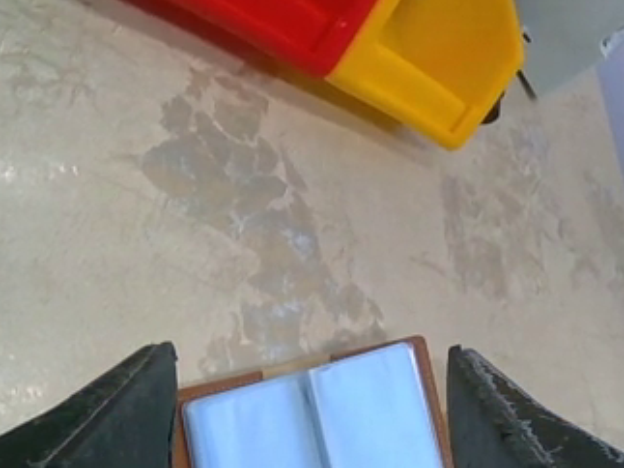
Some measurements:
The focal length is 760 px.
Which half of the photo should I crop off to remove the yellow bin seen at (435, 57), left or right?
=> right
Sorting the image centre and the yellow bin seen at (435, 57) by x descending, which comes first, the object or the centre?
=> the object
